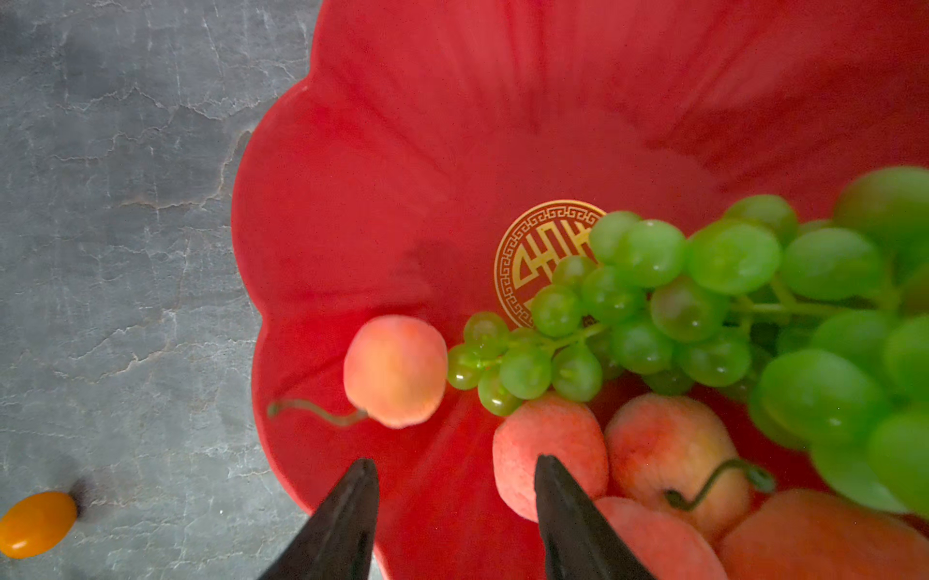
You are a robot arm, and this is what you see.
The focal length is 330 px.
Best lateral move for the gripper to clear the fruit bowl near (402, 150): right.
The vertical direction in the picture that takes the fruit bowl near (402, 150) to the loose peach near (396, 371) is down.
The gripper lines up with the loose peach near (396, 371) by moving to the left.
